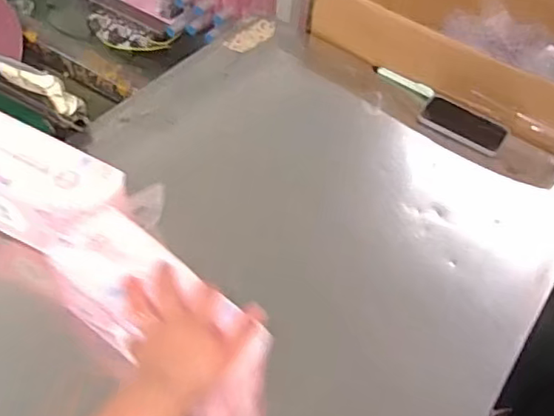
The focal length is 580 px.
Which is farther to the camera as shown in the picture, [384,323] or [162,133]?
[162,133]

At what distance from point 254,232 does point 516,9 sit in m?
0.814

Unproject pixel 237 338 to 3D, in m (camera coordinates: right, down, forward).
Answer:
(-0.036, 0.126, 0.572)

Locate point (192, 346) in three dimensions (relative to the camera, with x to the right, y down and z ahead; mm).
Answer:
(-76, 127, 547)

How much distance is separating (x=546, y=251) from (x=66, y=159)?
67.8 cm

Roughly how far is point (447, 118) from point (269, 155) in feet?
1.049

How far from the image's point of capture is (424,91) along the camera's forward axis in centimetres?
104.5

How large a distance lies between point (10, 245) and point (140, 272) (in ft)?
1.067

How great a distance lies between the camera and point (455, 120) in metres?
0.997

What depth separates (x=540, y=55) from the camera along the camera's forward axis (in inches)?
48.47

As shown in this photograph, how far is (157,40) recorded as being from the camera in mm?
2207

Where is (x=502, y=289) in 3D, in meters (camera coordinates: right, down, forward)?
(0.314, 0.111, 0.785)

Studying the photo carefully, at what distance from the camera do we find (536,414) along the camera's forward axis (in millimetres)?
1705

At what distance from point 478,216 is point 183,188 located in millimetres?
493

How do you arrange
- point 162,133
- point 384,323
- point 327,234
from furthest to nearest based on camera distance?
point 162,133, point 327,234, point 384,323

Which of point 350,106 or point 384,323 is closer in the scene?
point 384,323

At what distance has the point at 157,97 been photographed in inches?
40.40

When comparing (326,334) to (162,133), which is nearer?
(326,334)

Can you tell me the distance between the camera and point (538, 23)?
1.287 metres

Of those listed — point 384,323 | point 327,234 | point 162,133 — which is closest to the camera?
point 384,323

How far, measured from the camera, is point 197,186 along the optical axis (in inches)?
39.82

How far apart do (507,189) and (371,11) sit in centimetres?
41.8

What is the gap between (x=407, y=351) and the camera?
0.728 metres
